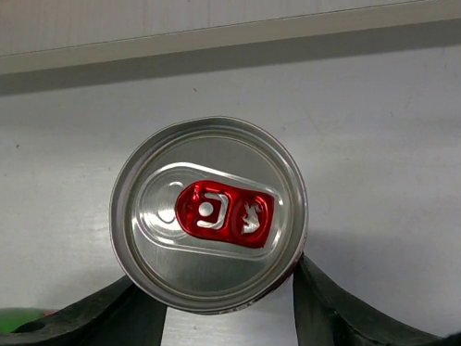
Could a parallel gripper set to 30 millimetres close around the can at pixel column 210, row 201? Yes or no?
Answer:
No.
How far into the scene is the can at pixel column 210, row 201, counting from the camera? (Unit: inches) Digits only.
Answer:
4.1
